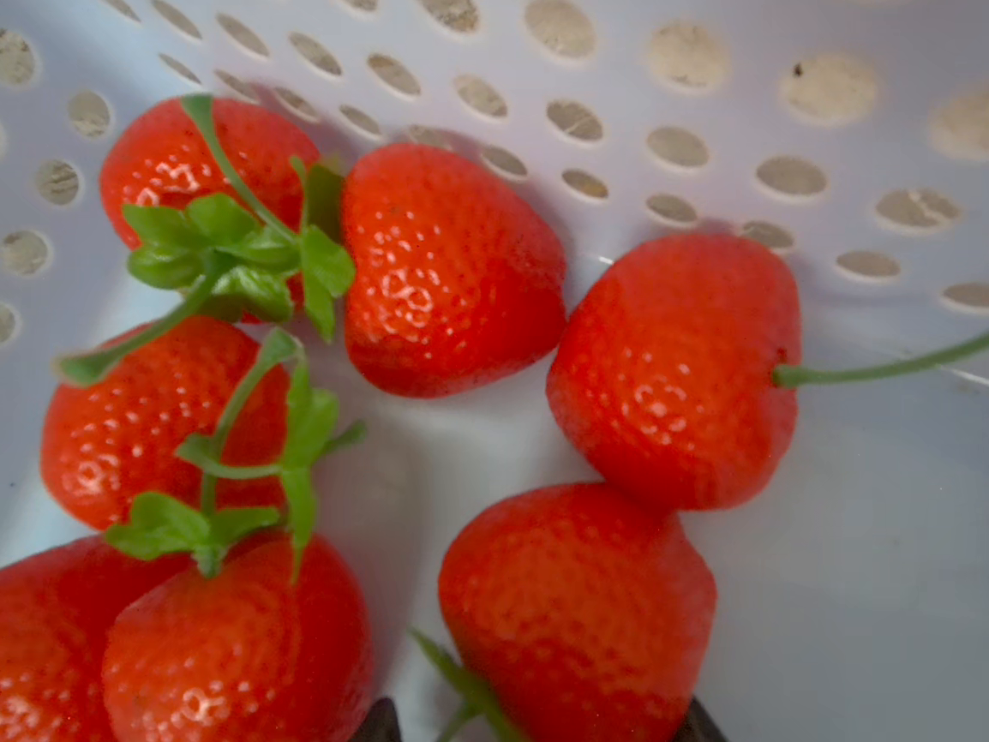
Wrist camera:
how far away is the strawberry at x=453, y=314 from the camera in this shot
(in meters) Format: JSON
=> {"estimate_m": 0.09}
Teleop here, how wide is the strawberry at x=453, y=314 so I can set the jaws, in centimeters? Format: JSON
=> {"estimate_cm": 3}
